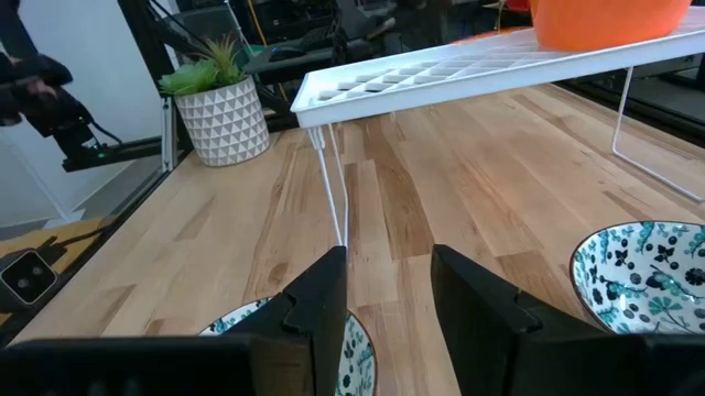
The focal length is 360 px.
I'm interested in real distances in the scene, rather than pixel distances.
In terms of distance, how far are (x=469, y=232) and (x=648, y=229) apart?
141 mm

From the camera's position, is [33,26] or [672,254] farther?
[33,26]

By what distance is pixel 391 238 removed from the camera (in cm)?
36.1

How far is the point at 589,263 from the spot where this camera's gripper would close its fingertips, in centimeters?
17.9

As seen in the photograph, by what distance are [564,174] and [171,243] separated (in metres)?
0.47

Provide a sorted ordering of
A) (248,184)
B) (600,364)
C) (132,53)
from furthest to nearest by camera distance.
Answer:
(132,53) → (248,184) → (600,364)

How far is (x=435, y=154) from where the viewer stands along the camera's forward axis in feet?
1.66

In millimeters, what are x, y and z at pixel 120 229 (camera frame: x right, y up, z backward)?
(-326, -43, -484)

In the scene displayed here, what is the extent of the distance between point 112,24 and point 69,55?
46.1cm

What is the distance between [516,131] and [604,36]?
0.26 metres

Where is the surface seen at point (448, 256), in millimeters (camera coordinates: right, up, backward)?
(24, -16, -94)

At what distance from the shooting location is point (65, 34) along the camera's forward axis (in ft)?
7.71

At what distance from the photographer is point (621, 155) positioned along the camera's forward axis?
0.41 metres

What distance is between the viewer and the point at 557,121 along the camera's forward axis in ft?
1.73

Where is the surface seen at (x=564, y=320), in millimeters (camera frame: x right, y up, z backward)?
(36, -21, -61)

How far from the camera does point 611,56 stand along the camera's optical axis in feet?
0.80

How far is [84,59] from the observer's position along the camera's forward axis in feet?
8.07

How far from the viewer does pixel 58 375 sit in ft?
0.12

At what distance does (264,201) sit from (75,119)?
524mm

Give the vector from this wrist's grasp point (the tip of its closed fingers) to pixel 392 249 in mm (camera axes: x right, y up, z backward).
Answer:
(23, -31, -236)

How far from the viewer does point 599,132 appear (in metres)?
0.47

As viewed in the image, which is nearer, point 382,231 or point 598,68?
point 598,68

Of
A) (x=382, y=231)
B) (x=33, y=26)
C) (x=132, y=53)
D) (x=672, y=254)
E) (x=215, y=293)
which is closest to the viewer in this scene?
(x=672, y=254)

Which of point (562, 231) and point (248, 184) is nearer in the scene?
point (562, 231)

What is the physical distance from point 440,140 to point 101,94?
2.93m

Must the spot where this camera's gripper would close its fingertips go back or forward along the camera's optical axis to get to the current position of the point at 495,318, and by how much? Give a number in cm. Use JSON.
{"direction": "back", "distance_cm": 4.5}

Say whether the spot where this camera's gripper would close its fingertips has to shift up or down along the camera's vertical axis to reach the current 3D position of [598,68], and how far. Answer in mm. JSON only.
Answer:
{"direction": "up", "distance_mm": 109}
